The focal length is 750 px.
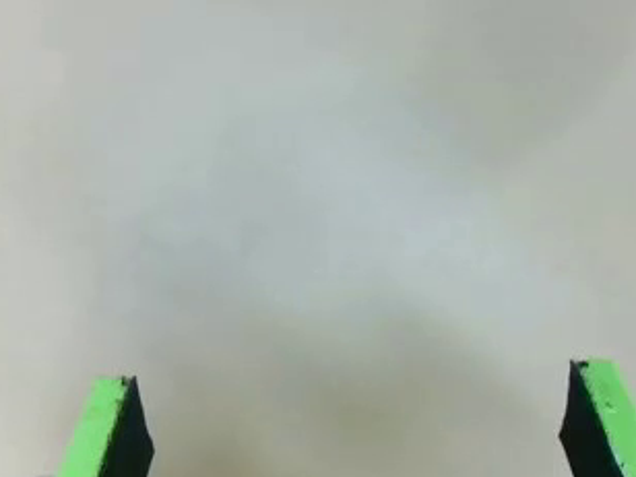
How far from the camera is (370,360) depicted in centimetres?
25.0

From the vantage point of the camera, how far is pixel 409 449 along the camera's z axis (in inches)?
9.85

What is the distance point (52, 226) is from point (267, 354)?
8.2 centimetres

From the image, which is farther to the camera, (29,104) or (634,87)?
(634,87)

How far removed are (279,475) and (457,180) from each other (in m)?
0.117

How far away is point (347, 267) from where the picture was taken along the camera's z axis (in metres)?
0.250

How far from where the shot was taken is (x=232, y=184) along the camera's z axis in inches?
9.68

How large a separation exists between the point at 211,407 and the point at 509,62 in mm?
158

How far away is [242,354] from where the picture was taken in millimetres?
244

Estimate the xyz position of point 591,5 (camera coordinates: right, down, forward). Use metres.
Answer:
(0.104, -0.088, 0.265)

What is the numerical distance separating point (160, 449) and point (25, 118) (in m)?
0.118

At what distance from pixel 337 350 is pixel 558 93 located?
121mm

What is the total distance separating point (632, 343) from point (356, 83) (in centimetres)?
14.0

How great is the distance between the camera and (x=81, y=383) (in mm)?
237

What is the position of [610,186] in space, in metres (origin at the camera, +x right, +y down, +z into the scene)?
(0.108, -0.018, 0.263)

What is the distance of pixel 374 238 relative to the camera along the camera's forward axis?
251 mm

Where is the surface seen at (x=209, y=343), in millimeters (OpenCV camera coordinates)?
(-35, 34, 243)

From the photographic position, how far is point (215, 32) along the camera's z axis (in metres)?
0.247

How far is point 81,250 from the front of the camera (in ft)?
0.784
